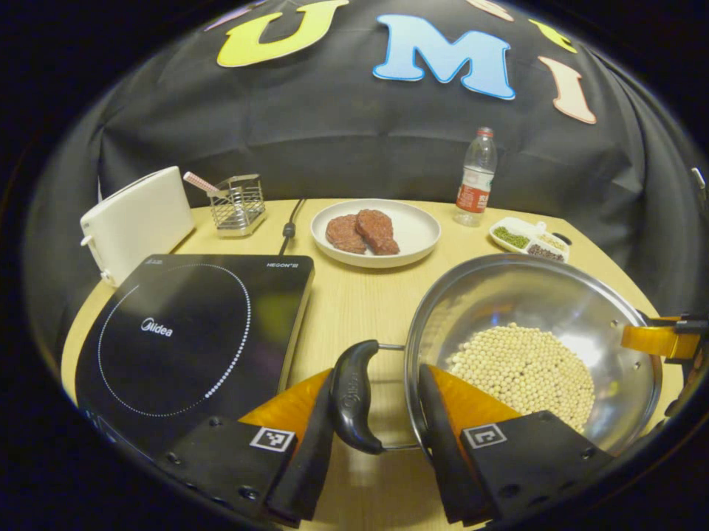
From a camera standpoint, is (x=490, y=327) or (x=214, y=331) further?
(x=490, y=327)

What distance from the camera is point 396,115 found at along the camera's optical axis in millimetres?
430

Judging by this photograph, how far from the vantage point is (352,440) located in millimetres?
81

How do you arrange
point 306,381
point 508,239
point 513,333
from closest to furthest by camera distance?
1. point 306,381
2. point 513,333
3. point 508,239

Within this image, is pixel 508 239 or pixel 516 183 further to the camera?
pixel 516 183

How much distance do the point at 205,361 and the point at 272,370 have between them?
58 millimetres

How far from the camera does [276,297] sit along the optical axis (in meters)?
0.207

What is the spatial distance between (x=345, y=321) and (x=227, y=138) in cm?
56.2

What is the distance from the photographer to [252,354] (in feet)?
0.507

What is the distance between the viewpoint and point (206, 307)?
19.0 centimetres

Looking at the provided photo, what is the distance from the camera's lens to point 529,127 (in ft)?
1.249

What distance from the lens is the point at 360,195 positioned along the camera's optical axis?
55.6 centimetres

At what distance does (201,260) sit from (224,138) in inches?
16.55

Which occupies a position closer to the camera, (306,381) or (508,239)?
(306,381)

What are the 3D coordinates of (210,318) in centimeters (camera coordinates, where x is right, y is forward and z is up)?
(-13.1, 18.0, -5.3)

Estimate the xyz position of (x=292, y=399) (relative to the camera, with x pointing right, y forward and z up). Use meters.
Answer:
(-0.035, 0.103, -0.080)

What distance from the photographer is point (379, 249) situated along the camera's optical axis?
0.330 meters

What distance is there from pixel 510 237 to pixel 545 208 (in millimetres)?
322

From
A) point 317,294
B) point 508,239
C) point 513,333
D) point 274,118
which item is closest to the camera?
point 513,333

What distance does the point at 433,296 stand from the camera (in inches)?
6.82

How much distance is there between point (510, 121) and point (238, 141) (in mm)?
682

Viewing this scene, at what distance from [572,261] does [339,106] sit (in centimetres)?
64.3

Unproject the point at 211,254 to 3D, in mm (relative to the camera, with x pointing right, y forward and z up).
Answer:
(-184, 263, 16)
